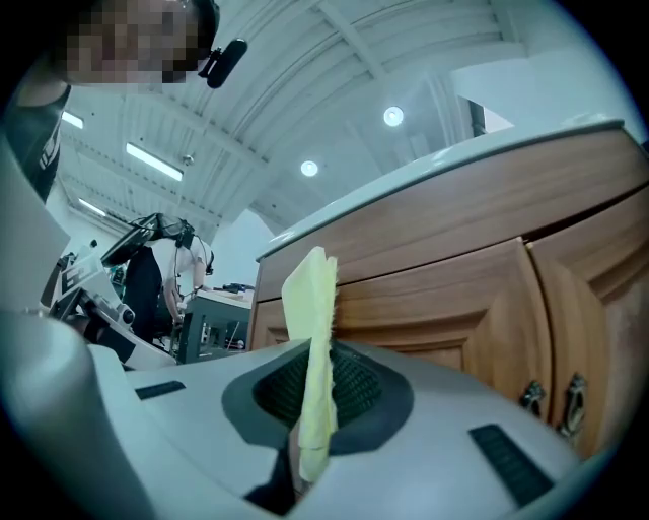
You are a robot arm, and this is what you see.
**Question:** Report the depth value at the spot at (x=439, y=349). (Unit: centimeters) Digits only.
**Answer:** 6.6

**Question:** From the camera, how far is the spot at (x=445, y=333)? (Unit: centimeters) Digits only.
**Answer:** 6.6

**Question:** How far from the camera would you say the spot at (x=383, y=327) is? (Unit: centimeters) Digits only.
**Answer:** 9.0

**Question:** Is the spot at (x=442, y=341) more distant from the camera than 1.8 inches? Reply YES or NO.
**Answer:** YES

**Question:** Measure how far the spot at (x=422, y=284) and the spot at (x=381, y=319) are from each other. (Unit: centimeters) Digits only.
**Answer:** 3.3

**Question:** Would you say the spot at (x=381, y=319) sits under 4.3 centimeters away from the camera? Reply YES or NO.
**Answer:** NO

